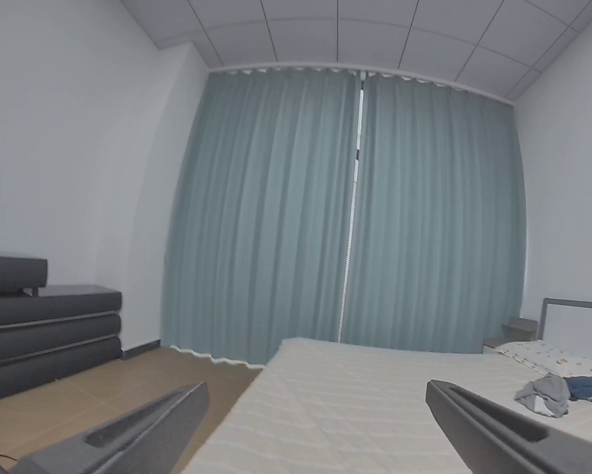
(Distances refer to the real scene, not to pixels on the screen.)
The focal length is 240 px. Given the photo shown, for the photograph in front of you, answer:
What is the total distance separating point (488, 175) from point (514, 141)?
614 millimetres

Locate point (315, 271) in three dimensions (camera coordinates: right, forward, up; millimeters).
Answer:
(149, 1854, -268)

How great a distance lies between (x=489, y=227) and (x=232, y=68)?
118.86 inches

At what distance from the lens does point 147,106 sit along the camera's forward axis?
1881mm

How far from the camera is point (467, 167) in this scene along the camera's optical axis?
1.82m

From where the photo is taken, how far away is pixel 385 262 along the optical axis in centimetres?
178.3

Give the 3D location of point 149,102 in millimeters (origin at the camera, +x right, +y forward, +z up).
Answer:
(-1338, 1887, 1256)

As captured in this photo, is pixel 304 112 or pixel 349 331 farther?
pixel 304 112

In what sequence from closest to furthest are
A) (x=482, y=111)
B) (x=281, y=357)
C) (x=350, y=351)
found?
(x=281, y=357) → (x=350, y=351) → (x=482, y=111)

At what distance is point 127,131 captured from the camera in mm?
1861

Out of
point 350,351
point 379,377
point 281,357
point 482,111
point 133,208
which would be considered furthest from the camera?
point 482,111

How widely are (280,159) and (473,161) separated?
1.75 m

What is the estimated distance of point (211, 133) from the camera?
224.3cm

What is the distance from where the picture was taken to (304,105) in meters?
2.15

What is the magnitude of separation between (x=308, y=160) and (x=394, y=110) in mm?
957

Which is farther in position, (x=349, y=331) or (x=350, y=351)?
(x=349, y=331)

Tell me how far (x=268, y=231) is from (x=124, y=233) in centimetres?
116.1

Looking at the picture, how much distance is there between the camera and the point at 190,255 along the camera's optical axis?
6.697 ft

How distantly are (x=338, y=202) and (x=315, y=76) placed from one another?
1382 mm

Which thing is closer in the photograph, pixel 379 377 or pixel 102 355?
pixel 379 377

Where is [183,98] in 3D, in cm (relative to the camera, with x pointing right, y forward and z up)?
(-109.3, 207.5, 135.8)

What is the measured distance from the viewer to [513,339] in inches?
56.58

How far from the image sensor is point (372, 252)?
1.81 metres
